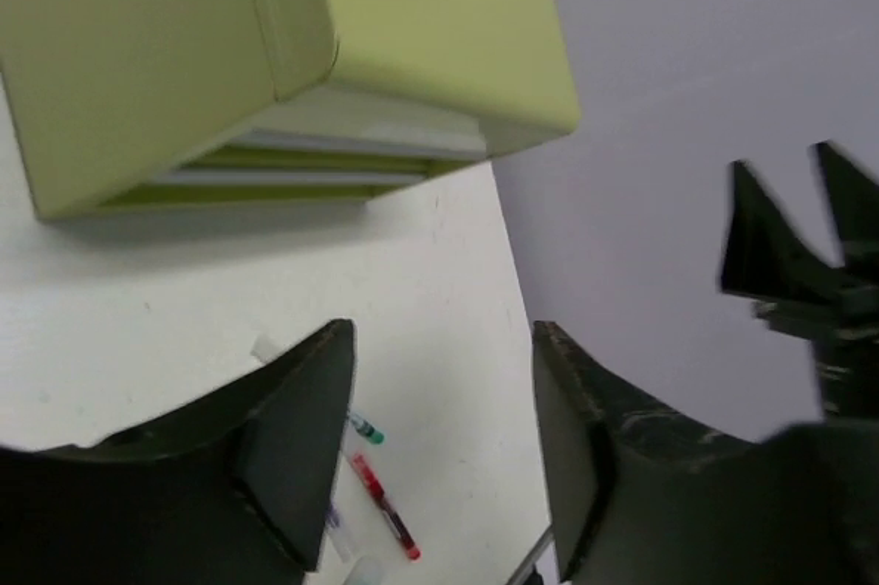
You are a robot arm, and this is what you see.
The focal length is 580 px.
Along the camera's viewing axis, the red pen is 44.3 cm out.
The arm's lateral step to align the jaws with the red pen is 7.6 cm to the left.
